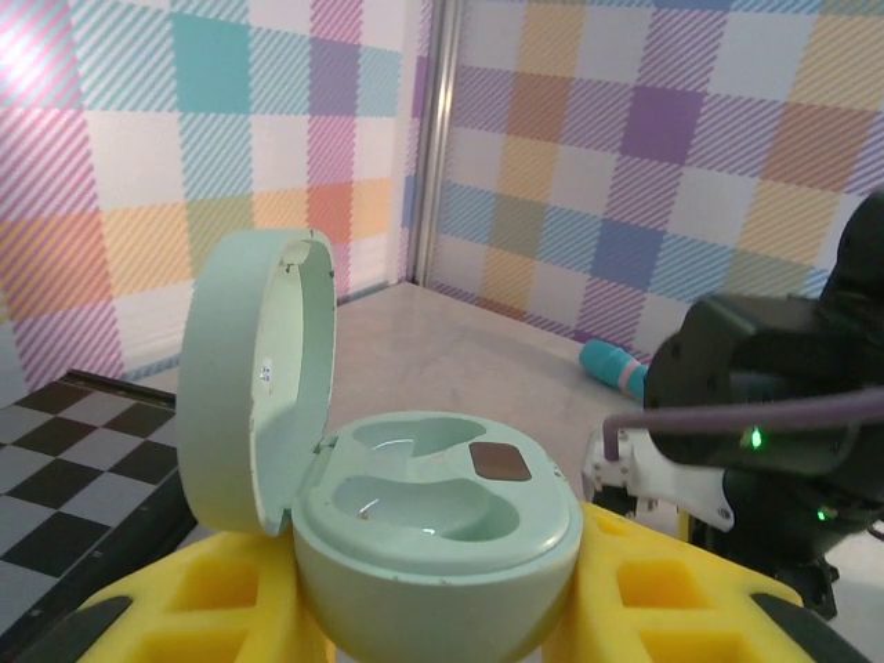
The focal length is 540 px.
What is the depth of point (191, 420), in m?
0.058
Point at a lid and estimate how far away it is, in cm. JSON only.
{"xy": [281, 410], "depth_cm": 8.9}
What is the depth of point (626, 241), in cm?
77.0
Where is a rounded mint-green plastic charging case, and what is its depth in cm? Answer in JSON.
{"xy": [489, 549], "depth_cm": 6.0}
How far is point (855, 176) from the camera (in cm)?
60.7
